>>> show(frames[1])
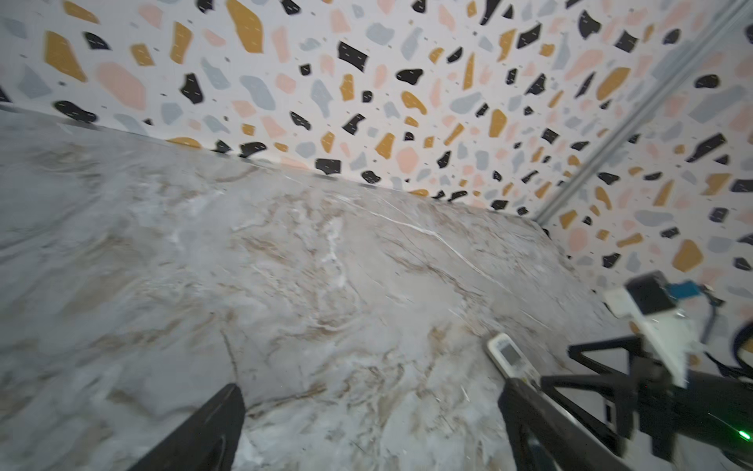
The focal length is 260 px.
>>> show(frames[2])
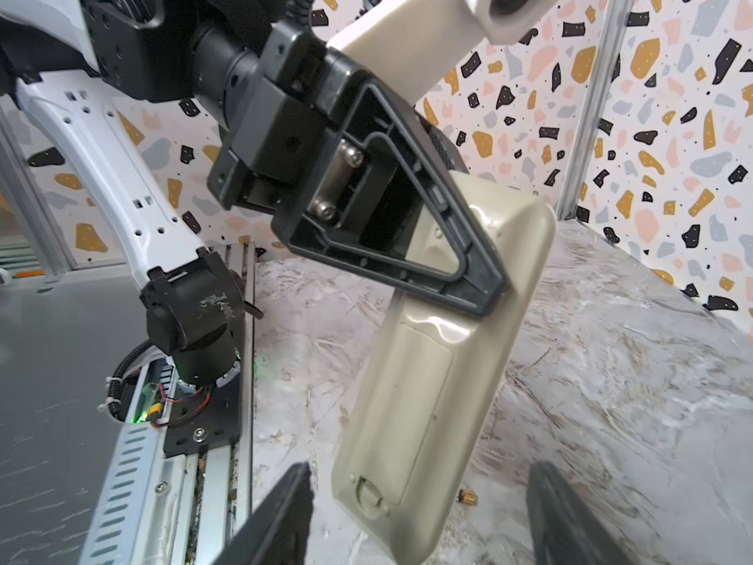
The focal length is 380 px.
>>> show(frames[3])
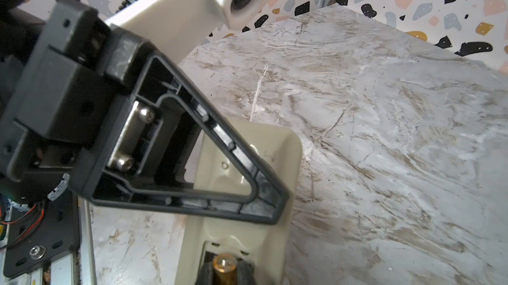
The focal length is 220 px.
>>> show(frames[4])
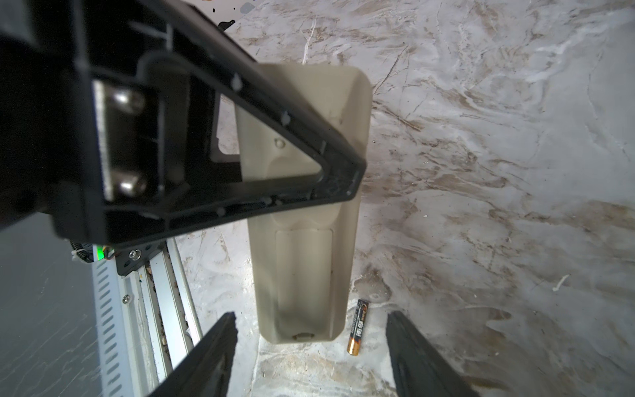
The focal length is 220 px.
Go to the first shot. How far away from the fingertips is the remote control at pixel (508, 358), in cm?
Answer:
About 35 cm straight-line.
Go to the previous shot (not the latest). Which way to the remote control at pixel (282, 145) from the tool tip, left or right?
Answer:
Right for the remote control at pixel (282, 145).
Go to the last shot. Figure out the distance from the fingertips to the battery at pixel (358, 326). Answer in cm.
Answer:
I estimate 13 cm.
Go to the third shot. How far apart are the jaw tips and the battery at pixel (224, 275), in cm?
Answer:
Around 1 cm, I'd say.
